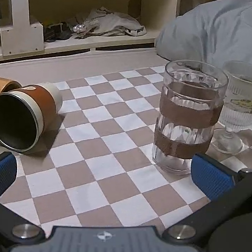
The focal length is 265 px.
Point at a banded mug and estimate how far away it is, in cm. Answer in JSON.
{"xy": [188, 117], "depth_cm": 28.1}
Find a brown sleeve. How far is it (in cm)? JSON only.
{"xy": [43, 99], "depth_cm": 35.6}
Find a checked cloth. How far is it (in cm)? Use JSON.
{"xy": [104, 135], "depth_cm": 39.0}
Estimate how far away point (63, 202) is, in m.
0.280
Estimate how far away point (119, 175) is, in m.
0.322
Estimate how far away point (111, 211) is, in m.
0.273
